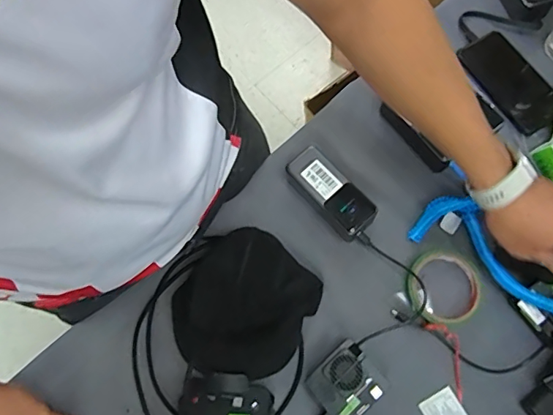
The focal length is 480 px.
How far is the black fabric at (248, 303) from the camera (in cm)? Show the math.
Edges: (280, 242), (193, 367)
Physical size ≈ 19.3 cm
Apparent size = sqrt((280 - 193)^2 + (367 - 242)^2) = 152 px
Distance = focal length * physical size / apparent size = 480 * 19.3 / 152 = 60.9 cm
